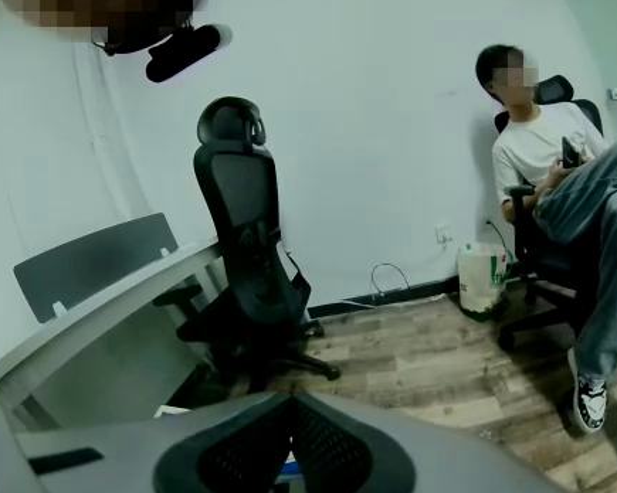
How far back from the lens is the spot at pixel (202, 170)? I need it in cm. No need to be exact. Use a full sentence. The spot at pixel (202, 170) has a depth from the camera of 52 cm.
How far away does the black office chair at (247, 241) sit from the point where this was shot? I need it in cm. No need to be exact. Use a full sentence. The black office chair at (247, 241) is at a depth of 75 cm.
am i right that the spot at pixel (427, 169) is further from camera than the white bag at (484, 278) Yes
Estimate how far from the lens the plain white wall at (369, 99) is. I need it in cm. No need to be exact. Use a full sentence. In this image, the depth of the plain white wall at (369, 99) is roughly 98 cm.
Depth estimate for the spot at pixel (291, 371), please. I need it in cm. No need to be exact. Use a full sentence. The spot at pixel (291, 371) lies at roughly 96 cm from the camera.
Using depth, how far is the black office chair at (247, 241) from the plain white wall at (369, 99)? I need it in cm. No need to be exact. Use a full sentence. The segment joining the black office chair at (247, 241) and the plain white wall at (369, 99) has a length of 90 cm.
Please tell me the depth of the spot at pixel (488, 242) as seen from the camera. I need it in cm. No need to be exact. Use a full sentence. Along the camera's viewing axis, the spot at pixel (488, 242) is 104 cm out.
